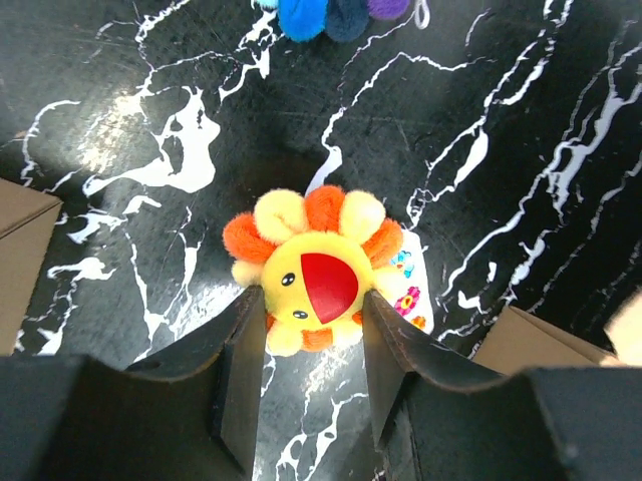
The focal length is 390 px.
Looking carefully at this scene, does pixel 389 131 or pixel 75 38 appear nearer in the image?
pixel 75 38

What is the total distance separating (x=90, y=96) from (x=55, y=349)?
105mm

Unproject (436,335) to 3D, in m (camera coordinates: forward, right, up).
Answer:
(0.215, 0.063, -0.050)

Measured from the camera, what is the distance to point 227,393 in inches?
3.12

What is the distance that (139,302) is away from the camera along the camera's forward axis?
0.549 feet

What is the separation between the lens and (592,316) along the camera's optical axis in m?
0.242

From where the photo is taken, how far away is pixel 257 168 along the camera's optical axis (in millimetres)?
163

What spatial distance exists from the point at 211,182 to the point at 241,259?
40mm

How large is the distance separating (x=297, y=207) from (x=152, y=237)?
0.222 feet

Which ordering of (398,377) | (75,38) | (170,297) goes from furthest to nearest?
(170,297)
(75,38)
(398,377)

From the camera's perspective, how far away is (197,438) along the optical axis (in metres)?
0.068

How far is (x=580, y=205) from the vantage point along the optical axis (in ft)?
0.697

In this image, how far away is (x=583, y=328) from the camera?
0.244m

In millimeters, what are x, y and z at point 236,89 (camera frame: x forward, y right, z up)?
(151, -34, 60)

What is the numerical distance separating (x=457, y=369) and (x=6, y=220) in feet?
0.417

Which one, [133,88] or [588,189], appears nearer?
[133,88]

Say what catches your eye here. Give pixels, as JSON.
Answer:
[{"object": "small sticker card", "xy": [411, 291]}]

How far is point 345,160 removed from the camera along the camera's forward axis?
171 mm
